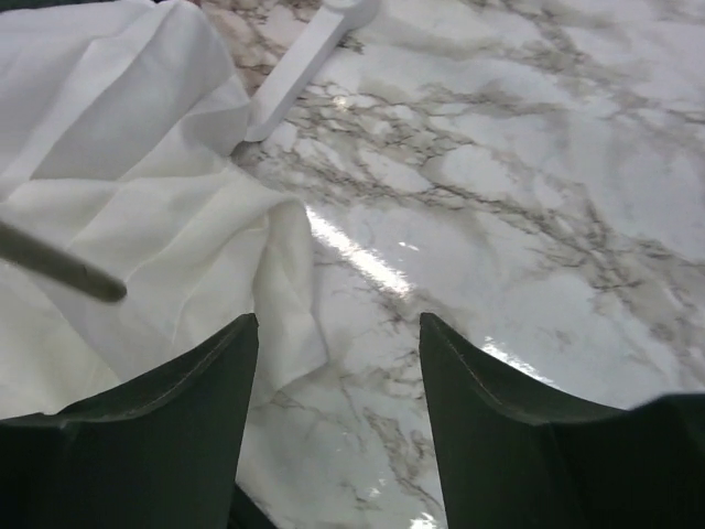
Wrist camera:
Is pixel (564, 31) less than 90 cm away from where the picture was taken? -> yes
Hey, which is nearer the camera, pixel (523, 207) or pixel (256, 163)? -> pixel (523, 207)
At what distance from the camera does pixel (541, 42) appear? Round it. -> 40 cm
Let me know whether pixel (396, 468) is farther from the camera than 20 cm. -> yes
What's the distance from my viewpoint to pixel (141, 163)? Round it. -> 31 cm
